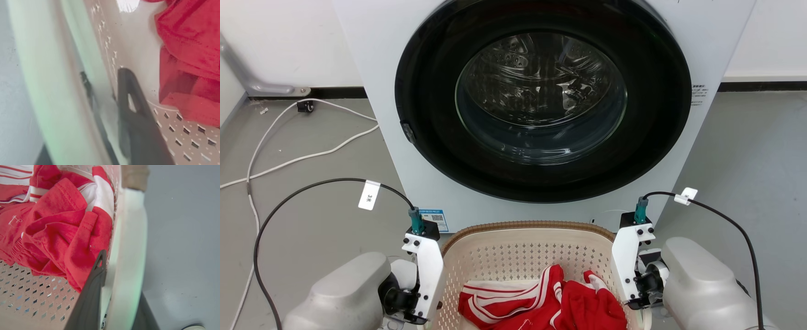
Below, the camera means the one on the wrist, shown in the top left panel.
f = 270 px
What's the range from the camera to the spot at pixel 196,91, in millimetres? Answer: Its depth is about 250 millimetres.
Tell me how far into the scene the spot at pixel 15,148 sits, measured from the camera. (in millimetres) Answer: Somewhere near 512 millimetres.
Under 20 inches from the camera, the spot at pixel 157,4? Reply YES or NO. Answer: YES
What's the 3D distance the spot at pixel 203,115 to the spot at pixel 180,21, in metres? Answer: I get 0.088 metres.
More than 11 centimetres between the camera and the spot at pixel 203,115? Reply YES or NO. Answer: YES
